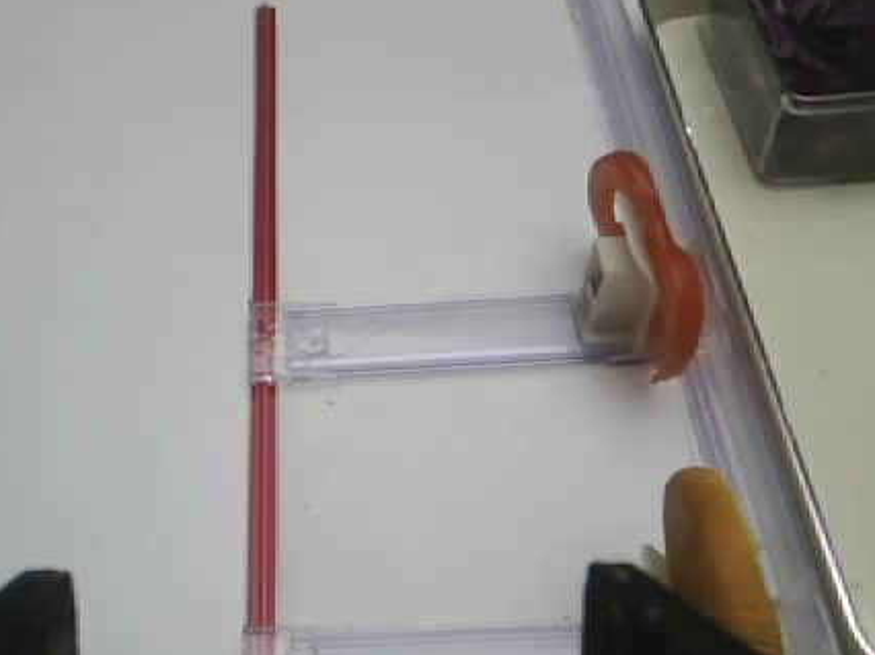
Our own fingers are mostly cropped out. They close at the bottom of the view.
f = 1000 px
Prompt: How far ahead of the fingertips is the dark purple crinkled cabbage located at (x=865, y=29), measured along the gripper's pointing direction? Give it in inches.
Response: 14.4 inches

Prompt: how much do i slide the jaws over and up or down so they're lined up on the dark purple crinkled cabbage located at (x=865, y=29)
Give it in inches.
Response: Right 9.4 inches, up 2.4 inches

